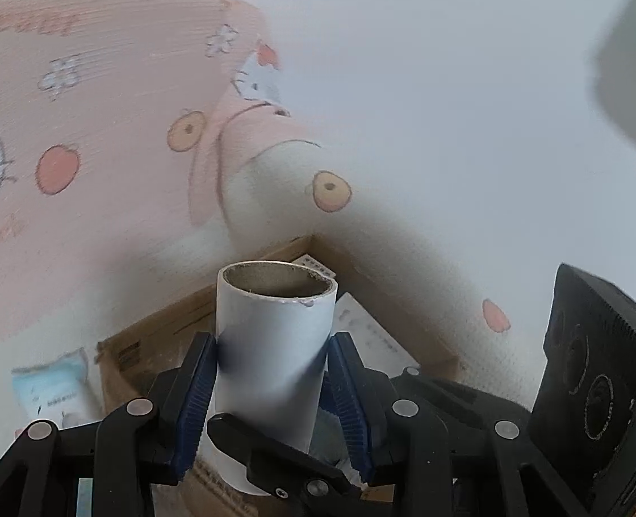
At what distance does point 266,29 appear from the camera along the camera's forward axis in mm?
498

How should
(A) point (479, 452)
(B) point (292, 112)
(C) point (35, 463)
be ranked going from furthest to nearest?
(B) point (292, 112), (A) point (479, 452), (C) point (35, 463)

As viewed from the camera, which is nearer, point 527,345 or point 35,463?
point 35,463

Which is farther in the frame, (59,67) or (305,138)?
(305,138)

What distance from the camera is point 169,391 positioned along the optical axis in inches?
3.27

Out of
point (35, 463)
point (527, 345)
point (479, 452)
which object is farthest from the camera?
point (527, 345)

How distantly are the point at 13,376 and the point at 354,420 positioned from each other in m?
0.427

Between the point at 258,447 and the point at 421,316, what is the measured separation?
329 mm

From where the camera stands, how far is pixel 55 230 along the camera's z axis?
0.363 meters

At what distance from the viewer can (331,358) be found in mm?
113

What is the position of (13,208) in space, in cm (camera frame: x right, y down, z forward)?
(-37.3, -6.1, 30.6)

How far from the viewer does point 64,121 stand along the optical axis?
317 mm

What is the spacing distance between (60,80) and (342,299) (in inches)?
16.68

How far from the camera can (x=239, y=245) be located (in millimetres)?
544

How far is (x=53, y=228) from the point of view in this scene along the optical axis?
1.183ft

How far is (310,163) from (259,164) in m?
0.075

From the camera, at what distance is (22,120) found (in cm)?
27.0

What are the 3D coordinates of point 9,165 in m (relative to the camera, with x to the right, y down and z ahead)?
(-0.360, -0.111, 0.282)

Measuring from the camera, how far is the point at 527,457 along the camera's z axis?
61 mm

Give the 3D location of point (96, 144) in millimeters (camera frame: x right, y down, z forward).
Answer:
(-284, -149, 369)

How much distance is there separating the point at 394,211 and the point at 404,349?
0.584 feet

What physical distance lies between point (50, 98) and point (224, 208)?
12.28 inches

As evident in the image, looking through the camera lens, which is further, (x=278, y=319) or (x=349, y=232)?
(x=349, y=232)
